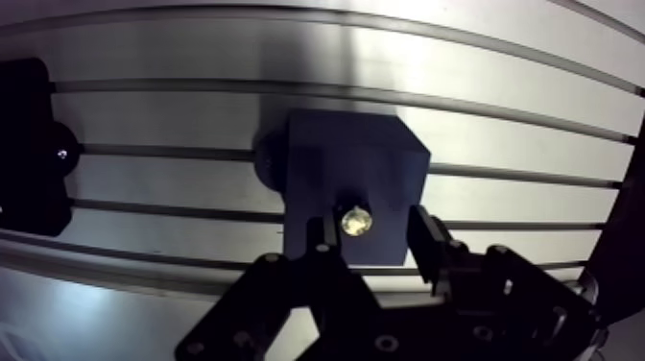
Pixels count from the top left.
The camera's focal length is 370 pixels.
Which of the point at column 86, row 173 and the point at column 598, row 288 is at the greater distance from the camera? The point at column 598, row 288
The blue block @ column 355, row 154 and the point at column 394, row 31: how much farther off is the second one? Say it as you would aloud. Thirty-seven millimetres
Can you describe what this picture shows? A black gripper reaches toward a shiny brass-coloured metal piece on a dark blue block, which sits on a silvery grooved metal surface with a black part off to the left.
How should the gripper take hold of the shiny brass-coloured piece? Center the fingers around it and close them gently, keeping them from knocking the block it is on.
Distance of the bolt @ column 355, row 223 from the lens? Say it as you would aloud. One hundred eighty-eight millimetres
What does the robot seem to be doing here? The gripper seems to be reaching for the shiny metal piece on the dark blue block.
